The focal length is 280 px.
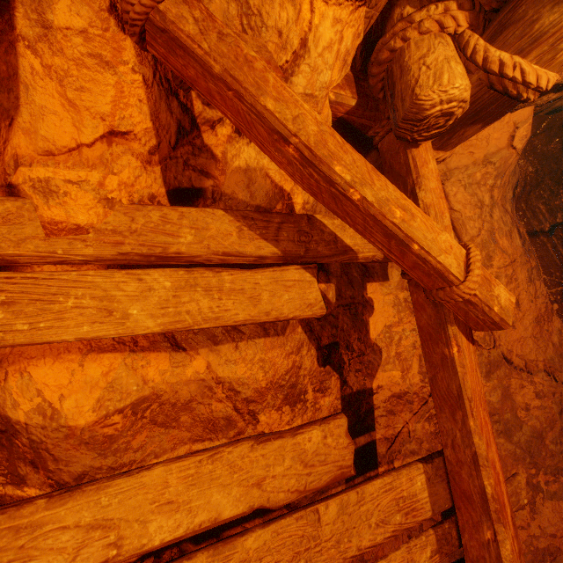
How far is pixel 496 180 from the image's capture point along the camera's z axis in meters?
2.40

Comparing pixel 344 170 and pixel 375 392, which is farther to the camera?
pixel 375 392

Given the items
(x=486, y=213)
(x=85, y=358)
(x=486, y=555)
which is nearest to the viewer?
(x=85, y=358)

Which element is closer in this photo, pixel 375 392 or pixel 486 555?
pixel 486 555

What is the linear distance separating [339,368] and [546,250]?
2.56 metres

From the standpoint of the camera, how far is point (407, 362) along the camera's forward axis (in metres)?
2.05

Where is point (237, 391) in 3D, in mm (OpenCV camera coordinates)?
(-220, 558, 1422)

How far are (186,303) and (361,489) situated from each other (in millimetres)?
1114

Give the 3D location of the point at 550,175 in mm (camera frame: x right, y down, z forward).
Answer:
(2698, -1064, 2826)

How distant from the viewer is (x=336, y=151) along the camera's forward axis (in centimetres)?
104

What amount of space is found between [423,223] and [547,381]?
2401 millimetres

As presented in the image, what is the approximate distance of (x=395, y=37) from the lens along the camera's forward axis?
1.25 meters

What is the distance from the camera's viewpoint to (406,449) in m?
2.03

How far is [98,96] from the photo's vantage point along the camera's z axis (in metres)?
0.94

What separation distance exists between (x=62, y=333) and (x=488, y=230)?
9.73 ft

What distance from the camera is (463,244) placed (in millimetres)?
1237

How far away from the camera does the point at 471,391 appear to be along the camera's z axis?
124 centimetres

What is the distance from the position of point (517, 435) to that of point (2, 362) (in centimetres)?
331

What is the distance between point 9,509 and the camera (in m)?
0.81

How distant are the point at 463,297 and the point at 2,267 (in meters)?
1.76

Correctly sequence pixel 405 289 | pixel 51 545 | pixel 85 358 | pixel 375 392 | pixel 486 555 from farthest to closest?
1. pixel 405 289
2. pixel 375 392
3. pixel 486 555
4. pixel 85 358
5. pixel 51 545

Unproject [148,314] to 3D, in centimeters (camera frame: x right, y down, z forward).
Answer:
(-50, 12, 105)

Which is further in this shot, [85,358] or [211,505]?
[85,358]
